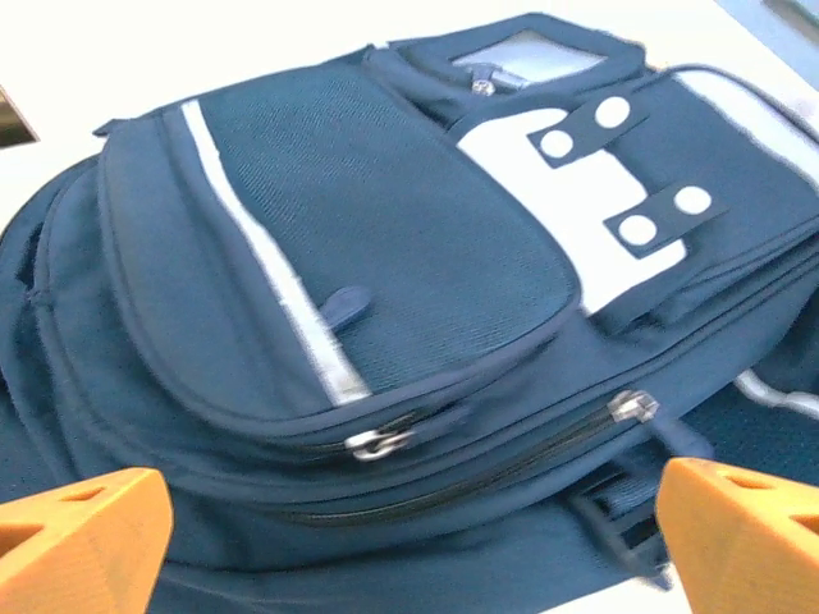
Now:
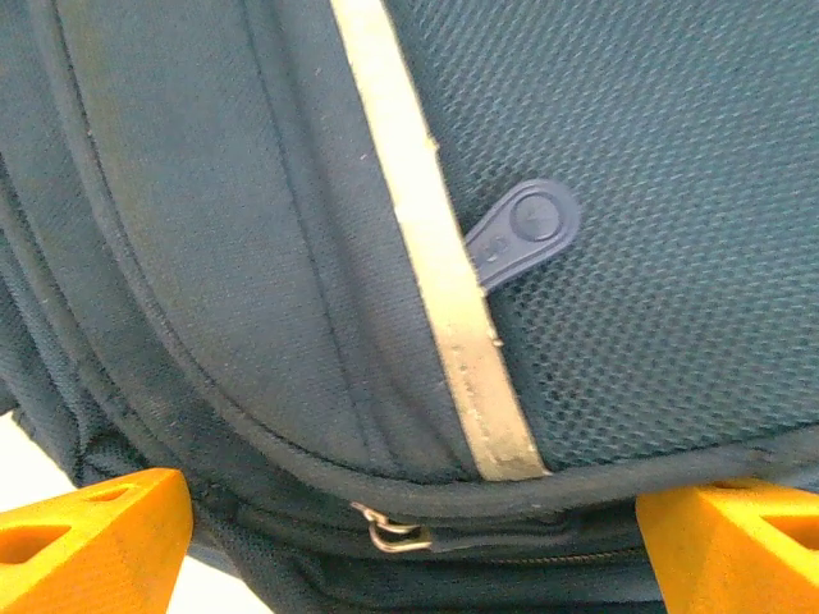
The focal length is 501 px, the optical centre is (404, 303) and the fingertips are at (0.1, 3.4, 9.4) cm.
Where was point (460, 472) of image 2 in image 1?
[327, 406]
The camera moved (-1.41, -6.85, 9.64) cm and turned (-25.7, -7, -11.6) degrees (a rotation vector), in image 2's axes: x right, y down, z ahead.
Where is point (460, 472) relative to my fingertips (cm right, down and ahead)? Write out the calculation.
Same point in image 1: (327, 406)
Lens distortion: small
With the camera's turn undone = (327, 406) rotated by (25.7, 7, 11.6) degrees = (393, 167)
Parallax in y = 167 − 472 = -305 px
Pixels from centre = 167 − 303 = -136 px
Depth = (focal length × move down − pixels from centre × move ahead) ÷ parallax = (501 × (-6.85) − (-136) × 9.64) ÷ (-305) = (-3431.85 − (-1311.04)) ÷ (-305) = -2120.81 ÷ (-305) = 7.0 cm
Right of the camera = (x − centre x) × depth ÷ focal length = (460 − 404) × 7.0 ÷ 501 = 0.8 cm
Down from the camera = (y − centre y) × depth ÷ focal length = (472 − 303) × 7.0 ÷ 501 = 2.4 cm
From the fingertips = (right, down, depth) − fingertips = (0.8, 2.4, 7.0) − (0.1, 3.4, 9.4) = (0.7, -1.0, -2.4) cm
Between the fingers? no
